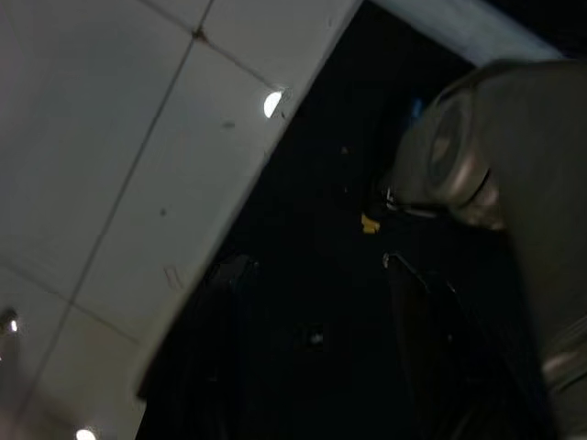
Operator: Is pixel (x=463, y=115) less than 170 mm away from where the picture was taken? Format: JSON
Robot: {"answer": false}
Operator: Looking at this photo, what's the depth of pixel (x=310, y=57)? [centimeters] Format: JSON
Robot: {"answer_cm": 59.5}
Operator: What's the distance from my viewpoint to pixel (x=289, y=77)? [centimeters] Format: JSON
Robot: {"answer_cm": 60.9}
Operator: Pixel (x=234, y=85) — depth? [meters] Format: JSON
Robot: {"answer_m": 0.626}
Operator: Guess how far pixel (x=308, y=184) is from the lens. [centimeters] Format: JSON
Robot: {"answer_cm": 64.8}
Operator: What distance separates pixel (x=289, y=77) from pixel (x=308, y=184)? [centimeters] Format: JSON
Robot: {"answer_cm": 18.0}
